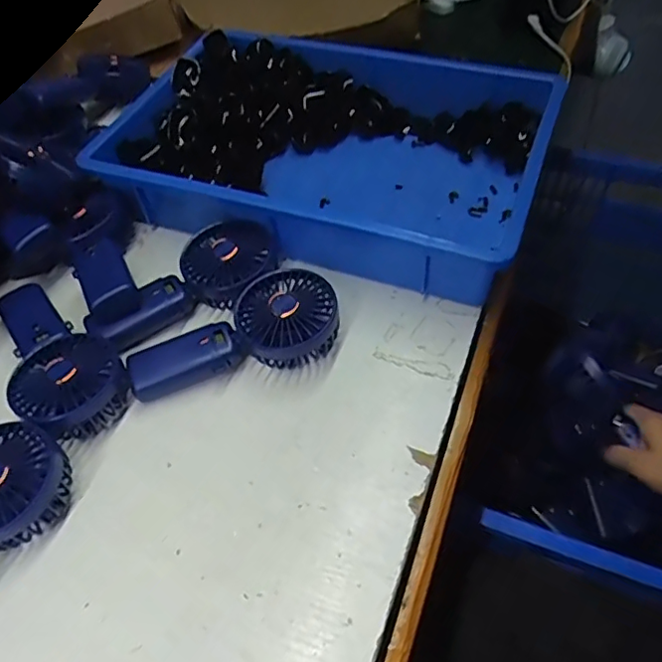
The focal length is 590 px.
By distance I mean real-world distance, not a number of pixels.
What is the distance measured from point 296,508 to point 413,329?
0.19 m

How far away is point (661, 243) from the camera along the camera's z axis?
952mm

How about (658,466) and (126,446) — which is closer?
(126,446)

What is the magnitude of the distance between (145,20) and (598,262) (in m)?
0.86

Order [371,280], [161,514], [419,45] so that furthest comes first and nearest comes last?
1. [419,45]
2. [371,280]
3. [161,514]

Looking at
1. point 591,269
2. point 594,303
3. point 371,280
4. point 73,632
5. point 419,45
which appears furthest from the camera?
point 594,303

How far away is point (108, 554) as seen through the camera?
42.1 centimetres

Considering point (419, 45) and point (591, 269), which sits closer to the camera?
point (419, 45)

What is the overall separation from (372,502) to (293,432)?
83mm

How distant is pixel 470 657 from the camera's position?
62.4 centimetres

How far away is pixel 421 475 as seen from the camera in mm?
441

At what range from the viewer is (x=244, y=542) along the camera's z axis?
418 mm

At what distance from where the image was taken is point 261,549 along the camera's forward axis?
0.41 metres

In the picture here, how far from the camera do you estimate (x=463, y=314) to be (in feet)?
1.76

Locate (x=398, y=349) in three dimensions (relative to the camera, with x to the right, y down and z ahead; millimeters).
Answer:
(59, 16, 515)

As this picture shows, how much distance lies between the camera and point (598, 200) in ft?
3.09

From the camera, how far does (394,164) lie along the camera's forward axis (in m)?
0.68

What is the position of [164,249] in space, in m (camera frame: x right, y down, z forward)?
(-0.178, -0.086, 0.627)

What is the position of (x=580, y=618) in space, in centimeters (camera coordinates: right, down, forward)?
(25.1, 28.9, 58.9)

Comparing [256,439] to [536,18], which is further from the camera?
[536,18]

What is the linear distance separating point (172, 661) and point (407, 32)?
783 millimetres

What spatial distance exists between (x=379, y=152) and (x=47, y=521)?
1.679 feet

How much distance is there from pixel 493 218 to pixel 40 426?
45.8 centimetres
